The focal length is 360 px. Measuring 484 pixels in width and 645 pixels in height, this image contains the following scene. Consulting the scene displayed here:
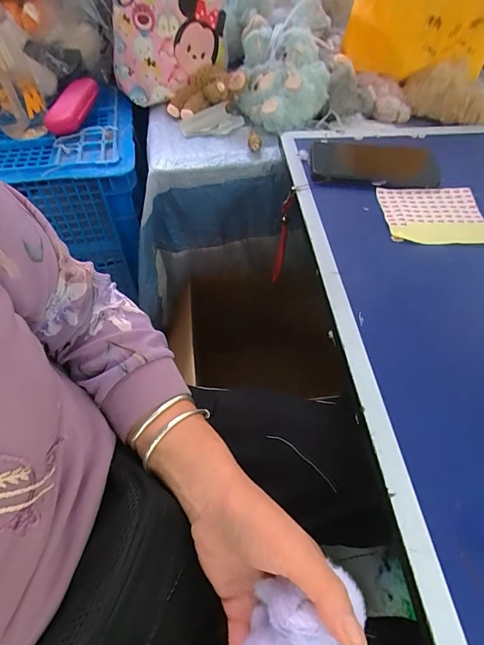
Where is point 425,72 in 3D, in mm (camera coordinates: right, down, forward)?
(315, -428, 622)

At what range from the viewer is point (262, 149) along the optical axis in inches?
22.36

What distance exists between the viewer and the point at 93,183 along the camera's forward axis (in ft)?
1.778

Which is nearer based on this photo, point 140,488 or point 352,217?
point 140,488

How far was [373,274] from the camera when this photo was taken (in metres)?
0.442

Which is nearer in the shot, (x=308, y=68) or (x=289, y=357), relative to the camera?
(x=308, y=68)

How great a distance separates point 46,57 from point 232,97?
1.001ft

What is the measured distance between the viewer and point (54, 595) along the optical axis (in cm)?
23.9

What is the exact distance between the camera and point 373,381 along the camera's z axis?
310 mm

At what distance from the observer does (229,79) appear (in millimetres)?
590

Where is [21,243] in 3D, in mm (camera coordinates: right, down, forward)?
(-151, -54, 249)

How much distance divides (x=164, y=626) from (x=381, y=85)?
0.755 meters

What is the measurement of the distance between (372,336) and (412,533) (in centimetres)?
27.1

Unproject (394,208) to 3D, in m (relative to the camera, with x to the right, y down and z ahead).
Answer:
(0.184, -0.137, 0.438)

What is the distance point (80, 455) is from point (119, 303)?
0.455 ft

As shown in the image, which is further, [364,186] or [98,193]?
[98,193]

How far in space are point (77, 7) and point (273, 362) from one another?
2.569 ft

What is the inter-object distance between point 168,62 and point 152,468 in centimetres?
60.4

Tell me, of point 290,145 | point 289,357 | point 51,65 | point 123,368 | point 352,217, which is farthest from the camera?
point 289,357

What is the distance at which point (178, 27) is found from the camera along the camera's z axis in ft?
1.793

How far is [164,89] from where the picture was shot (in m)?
0.600

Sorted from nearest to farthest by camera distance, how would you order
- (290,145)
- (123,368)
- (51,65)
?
(123,368) < (290,145) < (51,65)

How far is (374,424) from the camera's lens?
0.290 meters
